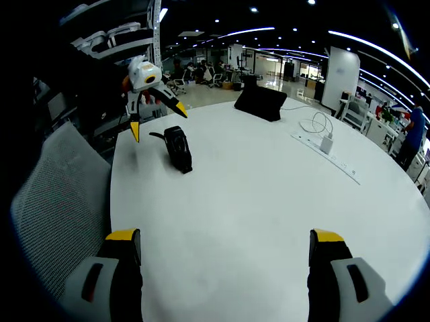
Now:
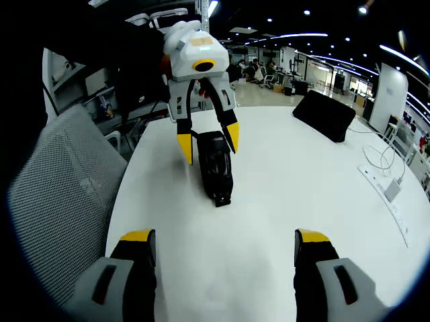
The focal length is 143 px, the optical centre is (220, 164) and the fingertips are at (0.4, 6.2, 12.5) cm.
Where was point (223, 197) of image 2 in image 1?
[187, 166]
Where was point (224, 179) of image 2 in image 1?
[185, 154]
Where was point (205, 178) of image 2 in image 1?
[172, 156]
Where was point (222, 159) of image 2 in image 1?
[182, 141]
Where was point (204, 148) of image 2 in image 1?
[171, 137]
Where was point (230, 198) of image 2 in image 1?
[191, 166]
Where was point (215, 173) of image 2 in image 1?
[179, 150]
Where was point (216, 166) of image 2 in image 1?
[179, 146]
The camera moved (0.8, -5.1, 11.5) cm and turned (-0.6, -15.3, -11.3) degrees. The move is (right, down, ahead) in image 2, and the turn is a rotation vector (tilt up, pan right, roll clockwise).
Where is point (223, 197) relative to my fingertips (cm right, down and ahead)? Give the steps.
Match in image 1: (187, 166)
Lens distortion: small
Corrected for the turn = (187, 166) rotated by (0.6, 15.3, 11.3) degrees = (226, 162)
Disparity in y = 162 - 197 = -35 px
Pixels from centre = 162 - 164 = -2 px
Depth = (focal length * move down - pixels from centre * move ahead) / disparity = (143 * (-5.1) - (-2) * 11.5) / (-35) = (-729.3 - (-23)) / (-35) = -706.3 / (-35) = 20.2 cm
Right of the camera: about 0.5 cm
Down from the camera: about 4.8 cm
Offset = (right, down, depth) - fingertips = (0.5, 4.8, 20.2) - (0.4, 6.2, 12.5) = (0.1, -1.4, 7.7) cm
Is that point where the fingertips would close? no
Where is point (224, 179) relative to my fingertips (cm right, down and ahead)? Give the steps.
Match in image 1: (185, 154)
Lens distortion: small
Corrected for the turn = (185, 154) rotated by (0.6, 15.3, 11.3) degrees = (226, 150)
Disparity in y = 150 - 179 = -29 px
Pixels from centre = 150 - 164 = -14 px
Depth = (focal length * move down - pixels from centre * move ahead) / disparity = (143 * (-5.1) - (-14) * 11.5) / (-29) = (-729.3 - (-161)) / (-29) = -568.3 / (-29) = 19.6 cm
Right of the camera = (x - centre x) * depth / focal length = (224 - 220) * 19.6 / 143 = 0.5 cm
Down from the camera = (y - centre y) * depth / focal length = (179 - 164) * 19.6 / 143 = 2.1 cm
Offset = (right, down, depth) - fingertips = (0.5, 2.1, 19.6) - (0.4, 6.2, 12.5) = (0.1, -4.1, 7.1) cm
Is that point where the fingertips would close? no
